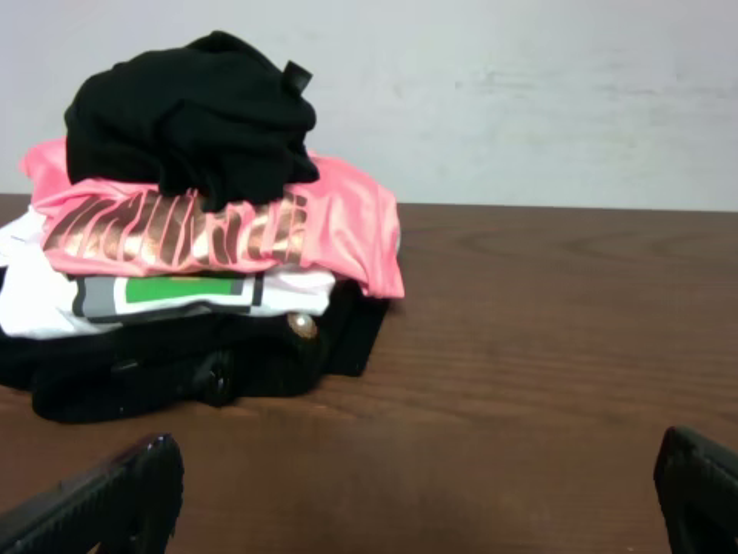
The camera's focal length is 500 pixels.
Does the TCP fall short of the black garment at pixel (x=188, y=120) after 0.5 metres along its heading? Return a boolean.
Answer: false
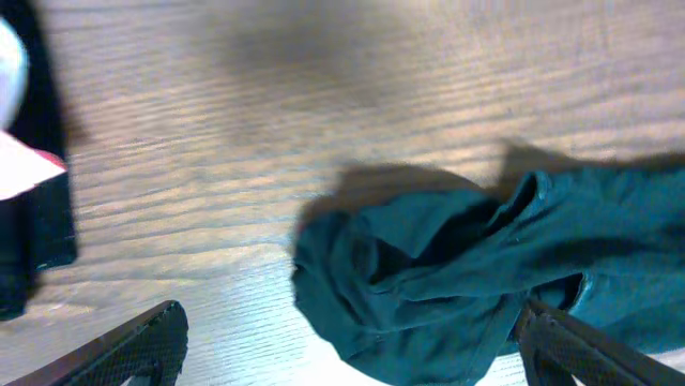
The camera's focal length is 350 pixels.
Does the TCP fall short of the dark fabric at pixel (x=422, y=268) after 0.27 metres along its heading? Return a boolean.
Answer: false
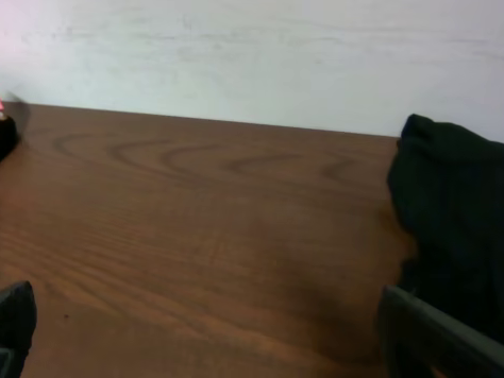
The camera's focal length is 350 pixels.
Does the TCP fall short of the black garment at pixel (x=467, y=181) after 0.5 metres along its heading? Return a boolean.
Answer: false
